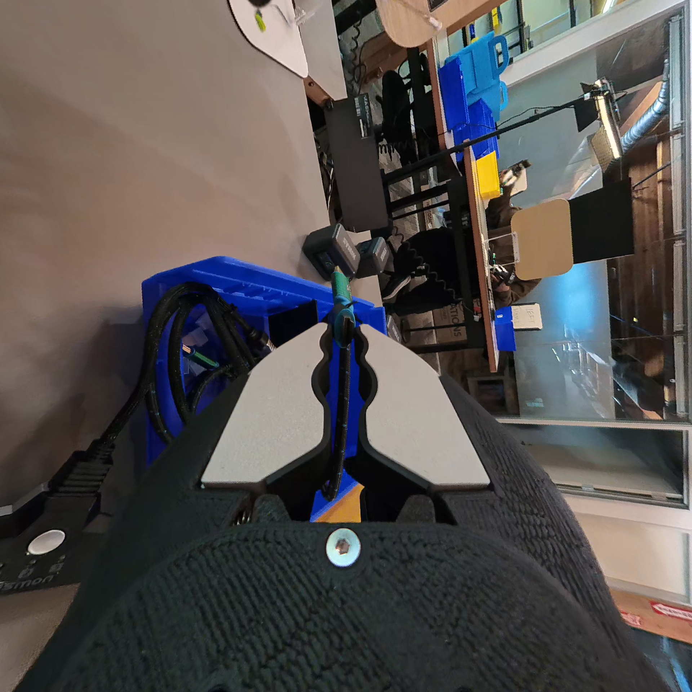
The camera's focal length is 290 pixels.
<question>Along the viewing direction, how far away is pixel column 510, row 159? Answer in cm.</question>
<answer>317.7 centimetres</answer>
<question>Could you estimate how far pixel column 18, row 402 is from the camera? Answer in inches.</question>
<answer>7.1 inches</answer>
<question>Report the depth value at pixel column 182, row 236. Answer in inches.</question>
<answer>11.1 inches</answer>
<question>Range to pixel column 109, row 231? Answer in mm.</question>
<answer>229 millimetres</answer>
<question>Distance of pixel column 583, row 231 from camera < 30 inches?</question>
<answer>no</answer>
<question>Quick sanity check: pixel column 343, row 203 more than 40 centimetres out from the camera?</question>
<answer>yes</answer>
